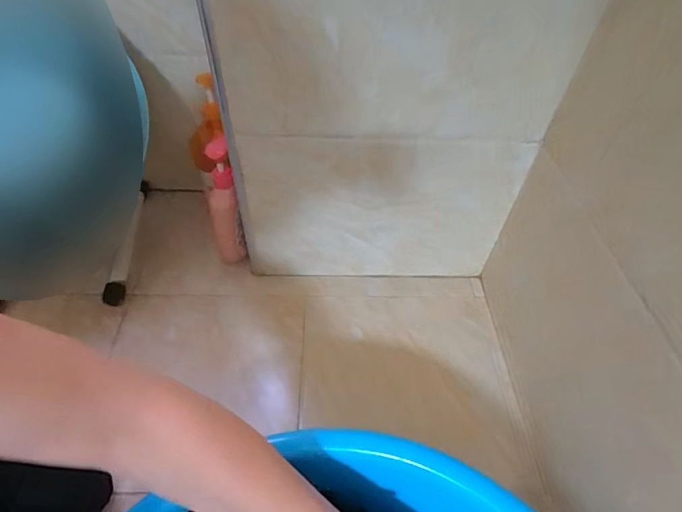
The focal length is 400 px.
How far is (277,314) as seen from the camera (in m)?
0.66

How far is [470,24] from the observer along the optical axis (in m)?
0.40

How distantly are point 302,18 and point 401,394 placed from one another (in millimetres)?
493

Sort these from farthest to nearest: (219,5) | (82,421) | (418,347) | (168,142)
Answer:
(168,142) → (418,347) → (219,5) → (82,421)

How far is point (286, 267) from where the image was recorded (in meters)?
0.69

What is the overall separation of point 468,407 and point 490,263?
9.85 inches

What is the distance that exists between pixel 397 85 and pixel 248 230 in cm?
31.4

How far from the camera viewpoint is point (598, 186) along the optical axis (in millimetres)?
431

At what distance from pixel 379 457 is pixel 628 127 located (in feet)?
1.32

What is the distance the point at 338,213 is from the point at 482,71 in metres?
0.27

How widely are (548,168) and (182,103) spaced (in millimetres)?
575

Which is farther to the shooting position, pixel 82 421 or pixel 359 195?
pixel 359 195

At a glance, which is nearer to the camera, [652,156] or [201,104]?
[652,156]

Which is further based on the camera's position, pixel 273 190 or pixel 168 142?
pixel 168 142

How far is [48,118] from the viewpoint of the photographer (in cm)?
54.7

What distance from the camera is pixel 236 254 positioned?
0.70 meters

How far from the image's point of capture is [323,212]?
0.60 meters

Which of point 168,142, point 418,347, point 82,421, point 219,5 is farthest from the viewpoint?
point 168,142

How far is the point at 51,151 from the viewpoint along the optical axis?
57.3 centimetres

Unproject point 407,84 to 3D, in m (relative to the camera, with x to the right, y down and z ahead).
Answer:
(0.079, -0.204, 0.474)

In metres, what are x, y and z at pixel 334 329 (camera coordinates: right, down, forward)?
(-0.010, 0.120, 0.646)

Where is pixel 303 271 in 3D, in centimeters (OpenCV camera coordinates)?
(-6.5, 2.8, 69.6)

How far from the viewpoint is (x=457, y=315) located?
67.2cm
